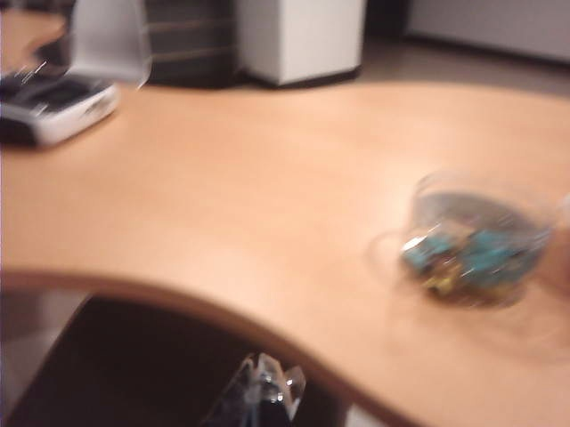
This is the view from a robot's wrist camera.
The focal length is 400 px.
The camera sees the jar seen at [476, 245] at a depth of 11.2 inches.
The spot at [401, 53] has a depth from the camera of 167.9 inches.
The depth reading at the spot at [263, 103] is 27.3 inches.
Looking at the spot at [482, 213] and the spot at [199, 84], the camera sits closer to the spot at [482, 213].
